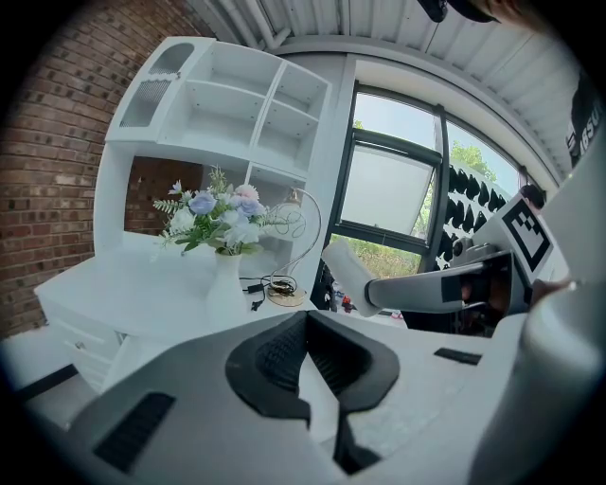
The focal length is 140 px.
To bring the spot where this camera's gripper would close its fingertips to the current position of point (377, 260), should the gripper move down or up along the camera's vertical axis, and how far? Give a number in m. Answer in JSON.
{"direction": "down", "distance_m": 0.122}

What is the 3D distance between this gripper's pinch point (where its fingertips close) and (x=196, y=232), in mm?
209

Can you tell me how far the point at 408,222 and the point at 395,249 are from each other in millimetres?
312

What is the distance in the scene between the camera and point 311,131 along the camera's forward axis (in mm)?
679

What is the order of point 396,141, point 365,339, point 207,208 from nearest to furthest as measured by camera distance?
point 365,339 < point 207,208 < point 396,141

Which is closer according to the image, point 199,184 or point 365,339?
point 365,339

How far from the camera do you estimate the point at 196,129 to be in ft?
1.811

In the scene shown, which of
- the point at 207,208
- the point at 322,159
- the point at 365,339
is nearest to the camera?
the point at 365,339

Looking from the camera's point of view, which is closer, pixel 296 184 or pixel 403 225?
pixel 296 184

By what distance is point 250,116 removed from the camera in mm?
615

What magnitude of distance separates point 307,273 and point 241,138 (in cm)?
92.1

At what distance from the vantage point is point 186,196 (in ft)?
0.659

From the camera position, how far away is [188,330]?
0.258 metres

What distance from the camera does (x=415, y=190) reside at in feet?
3.700

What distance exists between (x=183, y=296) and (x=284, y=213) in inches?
16.63

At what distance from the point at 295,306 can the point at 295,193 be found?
398mm

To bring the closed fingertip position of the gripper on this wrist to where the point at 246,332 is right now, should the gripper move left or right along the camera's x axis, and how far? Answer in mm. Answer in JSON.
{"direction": "left", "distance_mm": 40}

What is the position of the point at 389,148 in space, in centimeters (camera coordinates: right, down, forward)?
(76.8, -84.5, 103.9)

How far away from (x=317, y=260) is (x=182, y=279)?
0.768 m

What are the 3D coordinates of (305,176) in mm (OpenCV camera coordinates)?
(6, -315, 652)

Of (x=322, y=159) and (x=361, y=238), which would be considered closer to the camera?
(x=322, y=159)

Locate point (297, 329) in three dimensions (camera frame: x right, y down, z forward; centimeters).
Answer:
(-0.4, 6.0, 8.9)

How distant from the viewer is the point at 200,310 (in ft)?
1.104

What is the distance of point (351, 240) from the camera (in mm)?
1224

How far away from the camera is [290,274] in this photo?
0.724 metres

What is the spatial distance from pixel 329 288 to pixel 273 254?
18.97 inches

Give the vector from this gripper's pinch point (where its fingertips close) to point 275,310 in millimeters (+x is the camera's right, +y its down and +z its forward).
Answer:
(-104, 172, 332)
